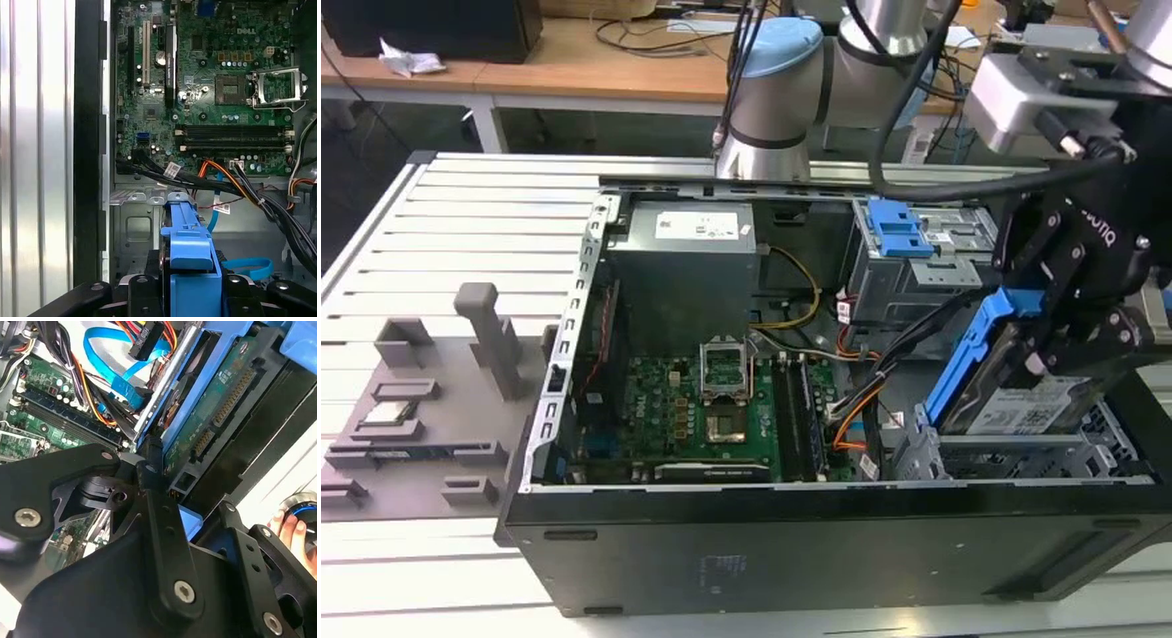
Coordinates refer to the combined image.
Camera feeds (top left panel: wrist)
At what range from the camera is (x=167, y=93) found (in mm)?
299

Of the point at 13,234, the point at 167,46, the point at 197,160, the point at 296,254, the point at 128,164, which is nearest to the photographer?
the point at 296,254

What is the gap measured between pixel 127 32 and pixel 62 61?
0.344 ft

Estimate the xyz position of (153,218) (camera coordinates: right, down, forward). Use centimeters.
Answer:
(-0.7, 8.5, 36.7)

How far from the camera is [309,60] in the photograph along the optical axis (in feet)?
1.083

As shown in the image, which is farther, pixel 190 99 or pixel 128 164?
pixel 190 99

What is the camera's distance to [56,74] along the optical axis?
1.273 feet

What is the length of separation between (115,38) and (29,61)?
0.436 ft

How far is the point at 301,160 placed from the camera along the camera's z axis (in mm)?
356

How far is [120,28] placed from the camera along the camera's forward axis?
370 mm

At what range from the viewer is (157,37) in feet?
1.194

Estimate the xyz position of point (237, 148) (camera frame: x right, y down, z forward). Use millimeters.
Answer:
(106, -13, 349)

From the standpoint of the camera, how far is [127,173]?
0.363 meters

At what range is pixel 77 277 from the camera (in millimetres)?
203

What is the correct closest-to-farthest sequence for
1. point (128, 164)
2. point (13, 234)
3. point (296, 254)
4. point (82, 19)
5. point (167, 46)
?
point (82, 19)
point (296, 254)
point (167, 46)
point (128, 164)
point (13, 234)

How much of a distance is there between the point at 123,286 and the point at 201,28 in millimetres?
360

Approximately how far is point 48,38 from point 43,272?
13.47 inches

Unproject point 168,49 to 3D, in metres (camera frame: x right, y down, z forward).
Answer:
(0.012, -0.124, 0.299)

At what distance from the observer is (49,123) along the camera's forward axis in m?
0.387

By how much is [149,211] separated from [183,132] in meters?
0.122

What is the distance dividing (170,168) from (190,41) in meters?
0.196

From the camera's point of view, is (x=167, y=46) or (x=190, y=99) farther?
(x=190, y=99)

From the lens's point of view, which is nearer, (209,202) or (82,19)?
(82,19)
